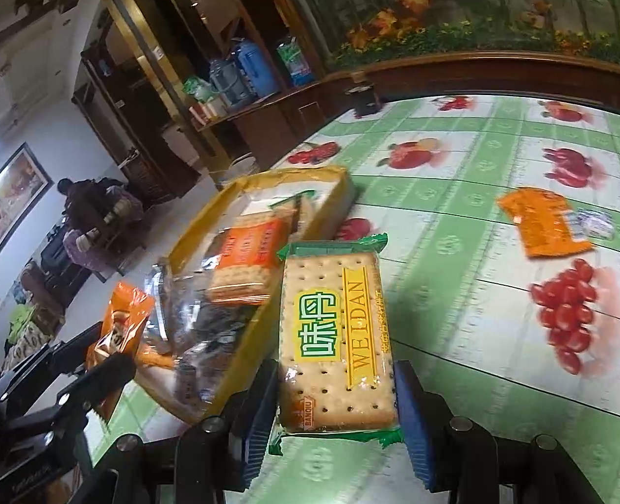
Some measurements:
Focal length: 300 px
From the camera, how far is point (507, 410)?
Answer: 125 millimeters
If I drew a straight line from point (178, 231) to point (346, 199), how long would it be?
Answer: 2769 millimeters
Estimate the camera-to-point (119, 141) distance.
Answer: 3870 millimeters
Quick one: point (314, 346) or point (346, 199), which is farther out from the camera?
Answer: point (346, 199)
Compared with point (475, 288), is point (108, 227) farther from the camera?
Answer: yes
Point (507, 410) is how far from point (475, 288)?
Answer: 93 millimeters
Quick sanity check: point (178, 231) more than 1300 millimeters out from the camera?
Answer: yes
